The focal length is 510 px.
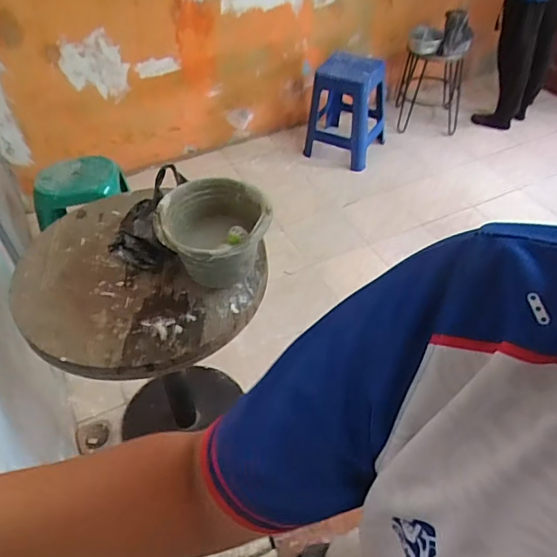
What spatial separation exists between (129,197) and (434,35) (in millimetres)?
1941

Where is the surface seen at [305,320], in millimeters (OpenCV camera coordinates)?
(109, 170, 2053)

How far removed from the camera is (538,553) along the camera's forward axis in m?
0.209

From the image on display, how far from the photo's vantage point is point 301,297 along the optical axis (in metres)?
2.057

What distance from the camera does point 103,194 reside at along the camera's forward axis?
2.022 m

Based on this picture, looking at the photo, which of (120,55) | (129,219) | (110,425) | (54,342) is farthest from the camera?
(120,55)

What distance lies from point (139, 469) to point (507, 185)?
2.655 metres

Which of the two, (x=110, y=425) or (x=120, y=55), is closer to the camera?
(x=110, y=425)

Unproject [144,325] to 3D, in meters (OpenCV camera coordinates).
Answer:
(-0.284, 0.100, 1.083)

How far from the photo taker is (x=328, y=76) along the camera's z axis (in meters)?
2.598

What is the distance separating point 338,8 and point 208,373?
5.843 ft

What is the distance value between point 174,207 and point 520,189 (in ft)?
6.805

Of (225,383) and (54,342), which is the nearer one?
(54,342)

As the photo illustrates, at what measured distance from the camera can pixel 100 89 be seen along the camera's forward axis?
2595 mm

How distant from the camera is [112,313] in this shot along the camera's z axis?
1118 millimetres

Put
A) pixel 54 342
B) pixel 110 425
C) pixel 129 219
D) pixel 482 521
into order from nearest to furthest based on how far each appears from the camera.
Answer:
1. pixel 482 521
2. pixel 54 342
3. pixel 129 219
4. pixel 110 425

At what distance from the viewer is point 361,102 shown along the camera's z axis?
2.600 metres

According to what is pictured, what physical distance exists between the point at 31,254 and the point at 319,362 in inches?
42.38

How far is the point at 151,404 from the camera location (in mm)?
1813

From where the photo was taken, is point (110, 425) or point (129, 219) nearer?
point (129, 219)

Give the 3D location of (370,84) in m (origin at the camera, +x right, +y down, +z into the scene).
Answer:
(0.466, -0.982, 2.588)

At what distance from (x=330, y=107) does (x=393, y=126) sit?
361 mm

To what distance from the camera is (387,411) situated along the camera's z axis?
25.9 cm
